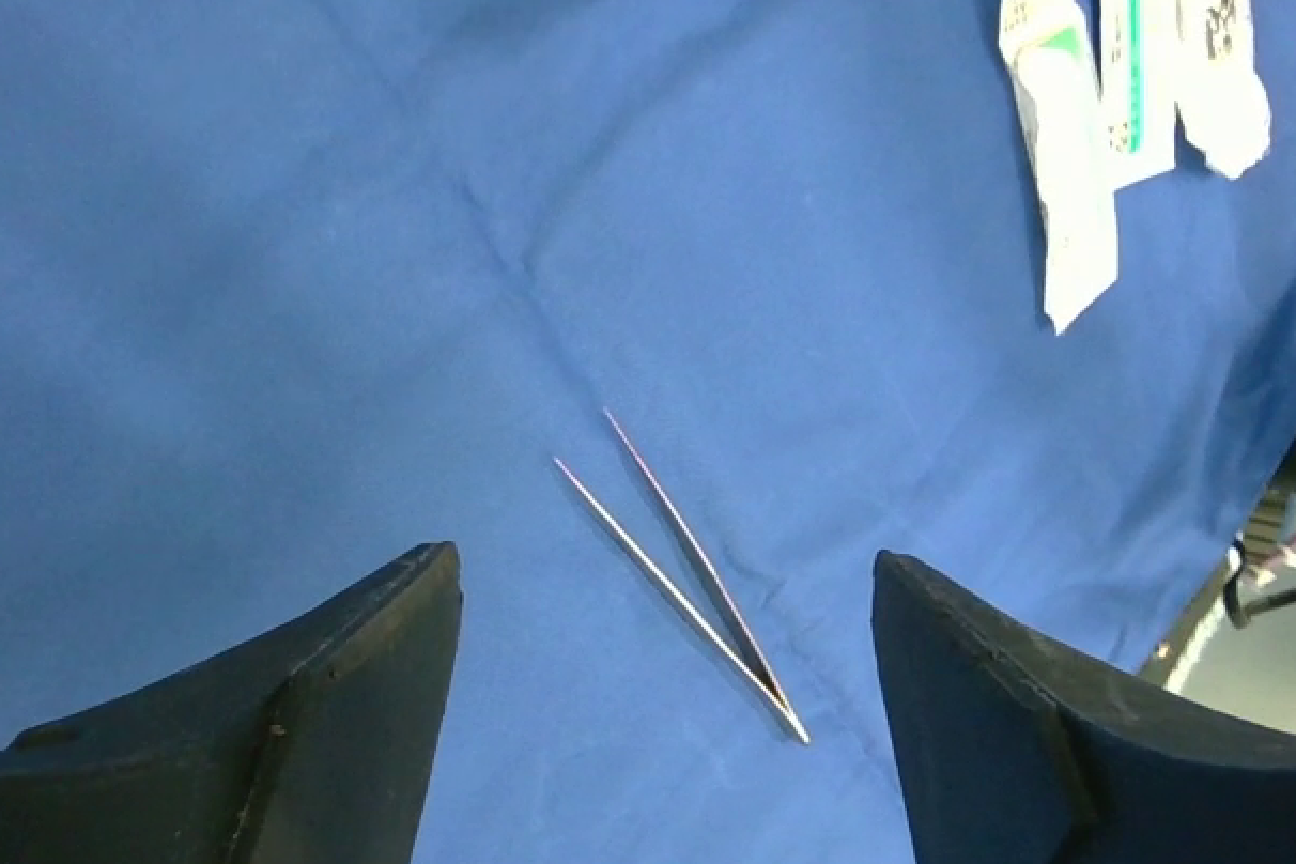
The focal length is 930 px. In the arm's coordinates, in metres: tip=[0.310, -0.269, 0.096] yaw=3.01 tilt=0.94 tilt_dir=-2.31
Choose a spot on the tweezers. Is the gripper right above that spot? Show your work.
Tweezers: at (749, 664)
Spot straight below the gripper: (458, 495)
Gap right in the image ~ 0.093 m
Gap up in the image ~ -0.062 m
Image right, in the arm's axes = (cos(yaw), sin(yaw)) = (cos(3.01), sin(3.01)) = (-0.991, 0.131)
Image up, in the arm's axes = (-sin(yaw), cos(yaw)) = (-0.131, -0.991)
Move = gap right * image right + gap up * image up = 0.093 * (-0.991, 0.131) + (-0.062) * (-0.131, -0.991) = (-0.084, 0.074) m
Goal = tip + move = (0.310, -0.269) + (-0.084, 0.074) = (0.226, -0.195) m
Length of the move = sqrt((-0.084)**2 + 0.074**2) = 0.112 m
Lined up (within 0.02 m)? 0.112 >= 0.02, so no
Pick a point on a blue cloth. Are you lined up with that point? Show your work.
Blue cloth: at (259, 214)
Spot straight below the gripper: (458, 495)
Gap right in the image ~ -0.040 m
Gap up in the image ~ 0.059 m
Image right, in the arm's axes = (cos(yaw), sin(yaw)) = (cos(3.01), sin(3.01)) = (-0.991, 0.131)
Image up, in the arm's axes = (-sin(yaw), cos(yaw)) = (-0.131, -0.991)
Move = gap right * image right + gap up * image up = -0.040 * (-0.991, 0.131) + 0.059 * (-0.131, -0.991) = (0.032, -0.064) m
Goal = tip + move = (0.310, -0.269) + (0.032, -0.064) = (0.342, -0.333) m
Length of the move = sqrt(0.032**2 + (-0.064)**2) = 0.072 m
Lined up (within 0.02 m)? 0.072 >= 0.02, so no
